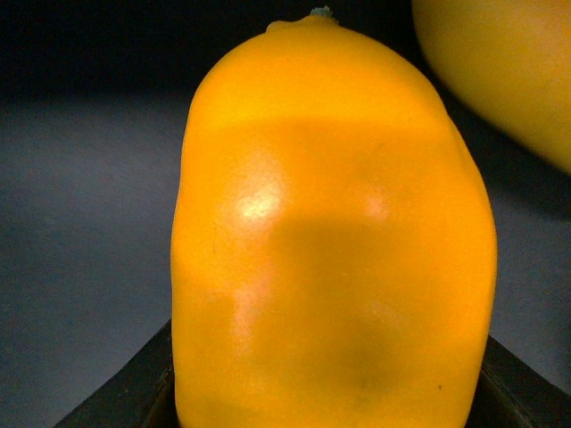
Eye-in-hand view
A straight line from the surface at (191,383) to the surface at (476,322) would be 5 centimetres long.
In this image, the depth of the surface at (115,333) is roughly 16 centimetres.
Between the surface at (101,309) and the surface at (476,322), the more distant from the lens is the surface at (101,309).
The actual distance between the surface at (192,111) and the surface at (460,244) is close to 6 centimetres.
